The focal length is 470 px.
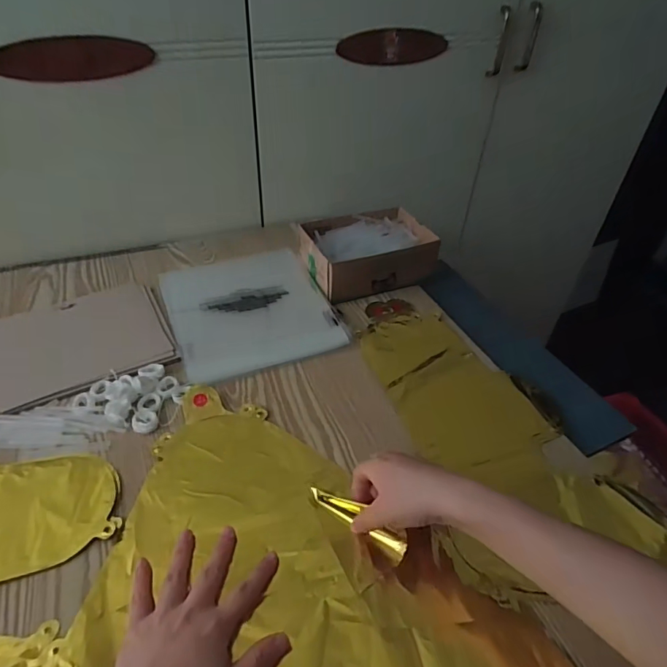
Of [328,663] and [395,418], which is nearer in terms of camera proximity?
[328,663]

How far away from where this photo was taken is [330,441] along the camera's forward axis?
1.654ft

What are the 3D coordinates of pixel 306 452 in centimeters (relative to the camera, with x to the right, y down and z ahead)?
(-2.9, 12.6, 49.2)

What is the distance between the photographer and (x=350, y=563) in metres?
0.41

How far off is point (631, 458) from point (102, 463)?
3.177 ft

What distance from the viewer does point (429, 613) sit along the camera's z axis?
1.254ft

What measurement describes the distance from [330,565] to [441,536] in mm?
109

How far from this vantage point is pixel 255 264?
2.361 ft

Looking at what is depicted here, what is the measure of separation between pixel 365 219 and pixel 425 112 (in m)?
0.28

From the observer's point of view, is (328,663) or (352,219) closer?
(328,663)

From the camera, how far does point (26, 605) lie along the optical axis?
37.5cm

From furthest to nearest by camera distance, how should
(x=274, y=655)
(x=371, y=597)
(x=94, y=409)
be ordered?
(x=94, y=409) → (x=371, y=597) → (x=274, y=655)

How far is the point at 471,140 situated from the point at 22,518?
2.990 feet

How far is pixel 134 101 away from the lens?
2.216ft

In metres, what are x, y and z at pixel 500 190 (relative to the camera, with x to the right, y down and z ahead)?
(0.550, -0.470, 1.534)

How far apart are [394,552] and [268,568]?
0.11 m

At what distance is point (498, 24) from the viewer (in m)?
0.79

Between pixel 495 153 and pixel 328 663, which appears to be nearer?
pixel 328 663

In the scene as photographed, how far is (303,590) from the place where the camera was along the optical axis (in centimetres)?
39.1

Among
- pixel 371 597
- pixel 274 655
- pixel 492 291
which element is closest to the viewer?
pixel 274 655

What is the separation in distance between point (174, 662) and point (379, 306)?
47.9cm

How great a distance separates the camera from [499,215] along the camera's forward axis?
5.134ft

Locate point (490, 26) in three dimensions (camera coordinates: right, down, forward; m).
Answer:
(0.267, -0.524, 0.796)
